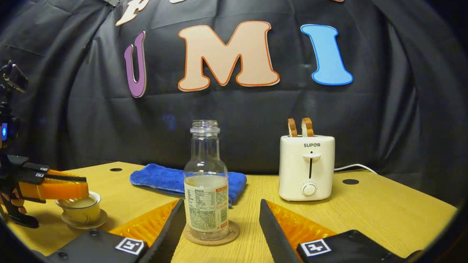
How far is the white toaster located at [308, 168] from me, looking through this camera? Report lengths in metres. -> 0.327
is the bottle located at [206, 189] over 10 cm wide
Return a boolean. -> False
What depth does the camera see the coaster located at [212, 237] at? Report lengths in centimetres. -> 21.0
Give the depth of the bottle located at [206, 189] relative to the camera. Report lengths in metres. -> 0.204
